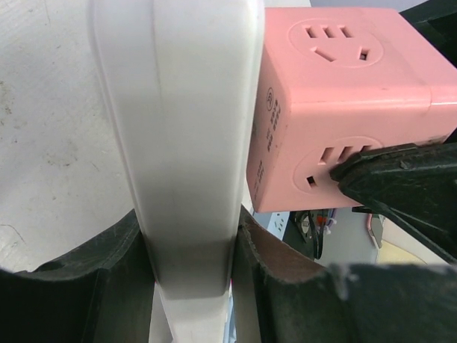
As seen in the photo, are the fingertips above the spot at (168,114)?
no
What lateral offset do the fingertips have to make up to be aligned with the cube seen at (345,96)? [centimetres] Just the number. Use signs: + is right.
+4.5
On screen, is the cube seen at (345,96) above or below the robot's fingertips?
above
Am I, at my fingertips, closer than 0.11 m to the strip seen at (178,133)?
yes
